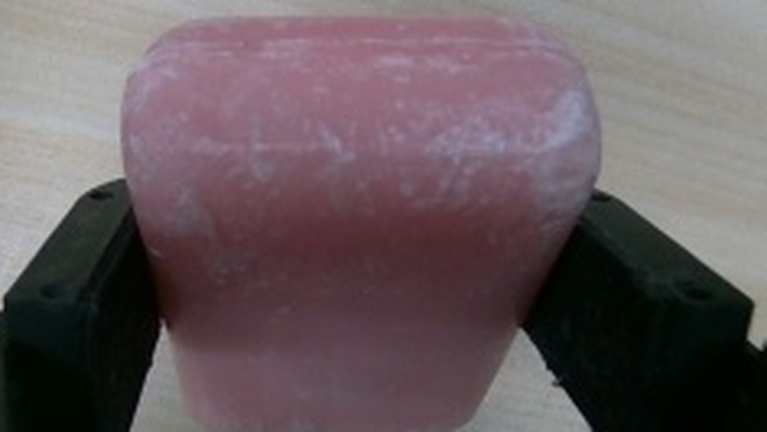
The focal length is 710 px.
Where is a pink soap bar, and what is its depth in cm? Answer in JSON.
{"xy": [362, 151], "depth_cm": 7.4}
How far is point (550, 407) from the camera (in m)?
0.15
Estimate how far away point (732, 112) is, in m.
0.14
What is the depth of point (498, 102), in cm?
7.4
